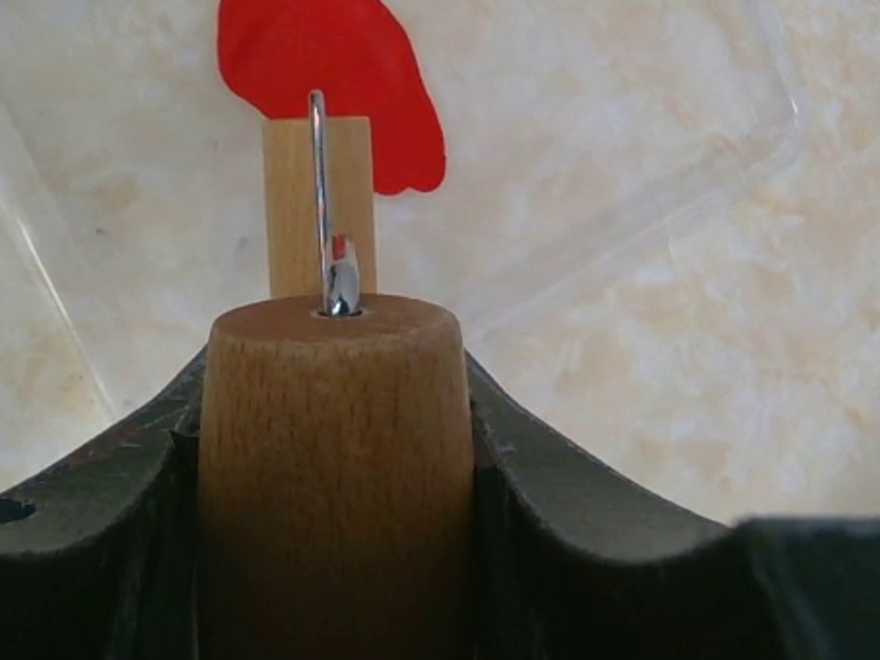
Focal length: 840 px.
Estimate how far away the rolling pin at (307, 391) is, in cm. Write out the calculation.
Physical size ≈ 2.9 cm
Endpoints: (204, 391), (465, 391)
Size in the image = 465 − 204 = 261 px
Distance from the camera = focal length × physical size ÷ size in the image = 840 × 2.9 ÷ 261 = 9.3 cm
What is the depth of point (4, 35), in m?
0.338
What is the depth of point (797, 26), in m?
0.464
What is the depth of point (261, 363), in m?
0.089
